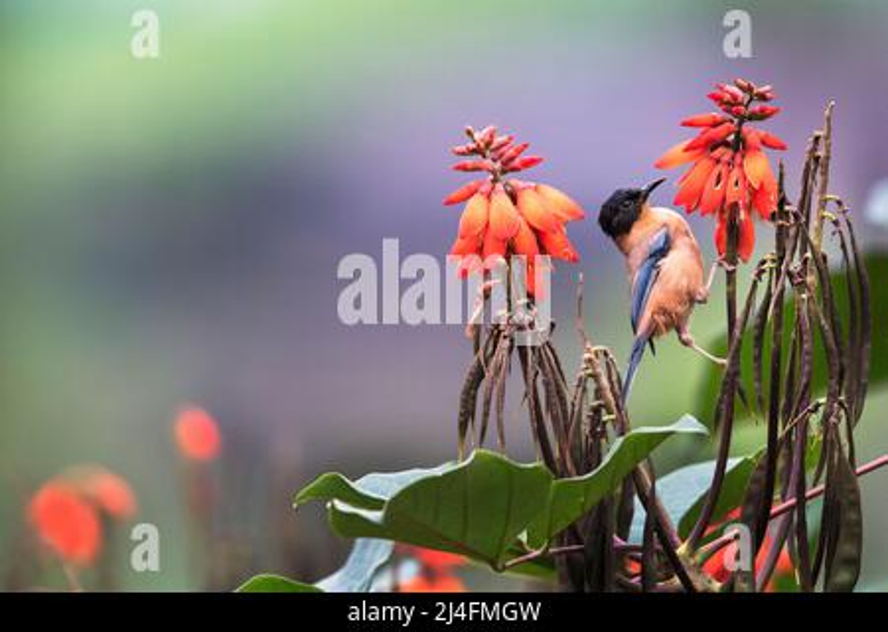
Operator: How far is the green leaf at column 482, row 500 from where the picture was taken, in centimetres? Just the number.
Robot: 151.7
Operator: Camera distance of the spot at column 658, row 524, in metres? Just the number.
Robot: 1.552
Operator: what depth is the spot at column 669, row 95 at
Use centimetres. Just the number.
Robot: 252.7
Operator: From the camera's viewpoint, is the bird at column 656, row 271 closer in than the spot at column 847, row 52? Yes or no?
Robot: Yes
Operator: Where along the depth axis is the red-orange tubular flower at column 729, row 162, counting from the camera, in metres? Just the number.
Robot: 1.640
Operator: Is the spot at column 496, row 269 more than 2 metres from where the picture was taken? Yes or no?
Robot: No
